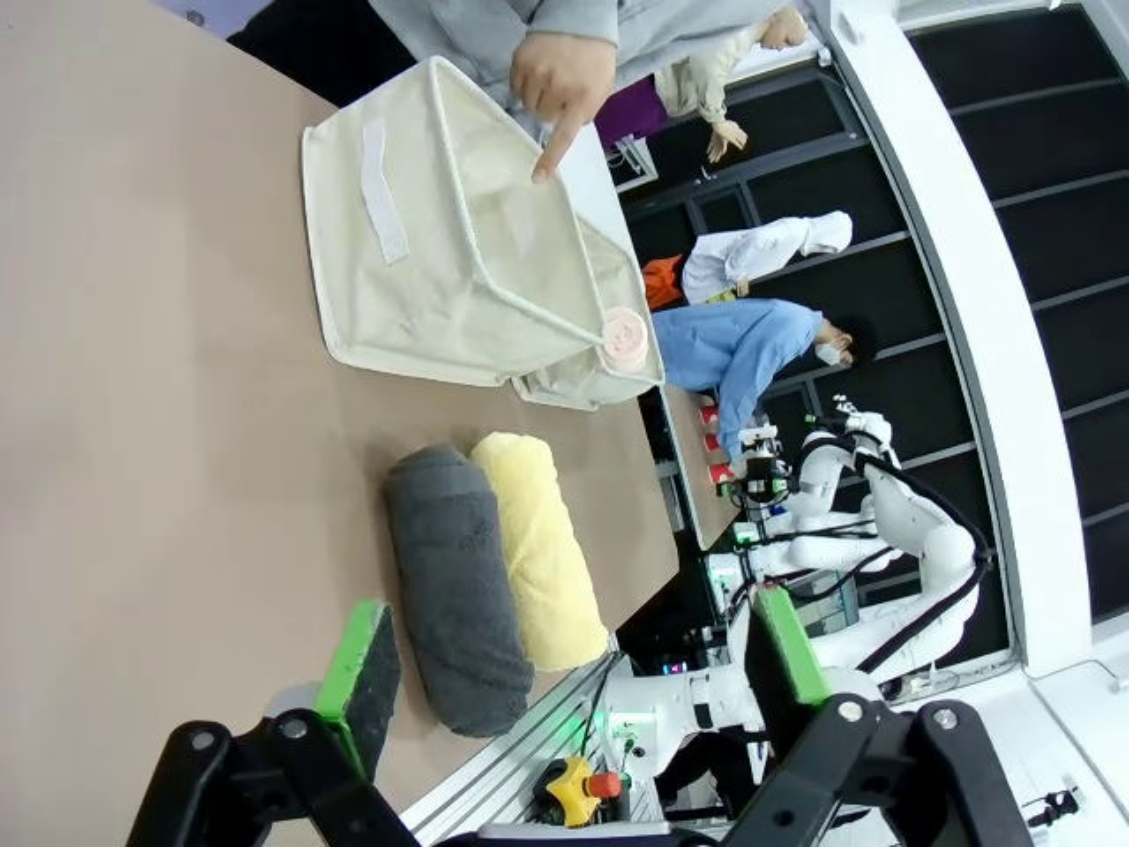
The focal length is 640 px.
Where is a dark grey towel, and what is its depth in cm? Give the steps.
Location: (456, 607)
Endpoints: (425, 449), (487, 736)
Size in the image = sqrt((487 - 425)**2 + (736 - 449)**2) = 294 px
Actual size ~ 20.7 cm
Depth = focal length * actual size / size in the image = 640 * 20.7 / 294 = 45.1 cm
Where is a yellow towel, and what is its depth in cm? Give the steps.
Location: (551, 583)
Endpoints: (500, 433), (573, 665)
Size in the image = sqrt((573 - 500)**2 + (665 - 433)**2) = 243 px
Actual size ~ 21.8 cm
Depth = focal length * actual size / size in the image = 640 * 21.8 / 243 = 57.4 cm
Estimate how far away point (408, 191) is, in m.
0.431
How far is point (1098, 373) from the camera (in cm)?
305.4
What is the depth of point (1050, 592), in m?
3.158
